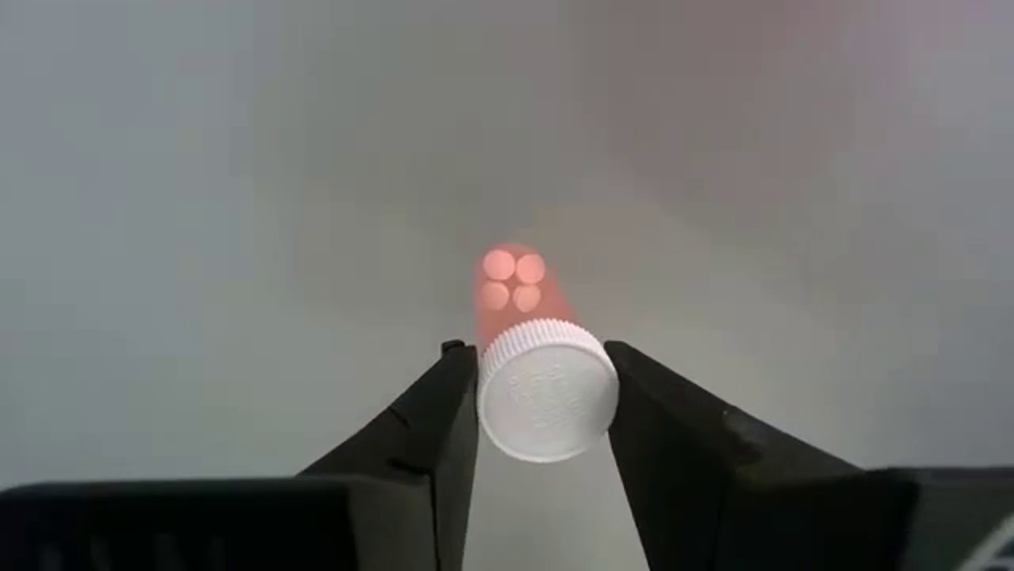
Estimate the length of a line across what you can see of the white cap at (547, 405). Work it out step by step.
Actual size ~ 2.7 cm
Opposite edges: (547, 319), (547, 462)
Size in the image = 462 - 319 = 143 px
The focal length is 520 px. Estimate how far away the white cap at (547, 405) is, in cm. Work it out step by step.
Distance from the camera = focal length * actual size / size in the image = 520 * 2.7 / 143 = 9.8 cm
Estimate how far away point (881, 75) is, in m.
0.141
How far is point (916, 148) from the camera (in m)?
0.148
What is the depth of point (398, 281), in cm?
16.3
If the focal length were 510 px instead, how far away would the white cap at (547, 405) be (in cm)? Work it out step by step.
Distance from the camera = focal length * actual size / size in the image = 510 * 2.7 / 143 = 9.6 cm
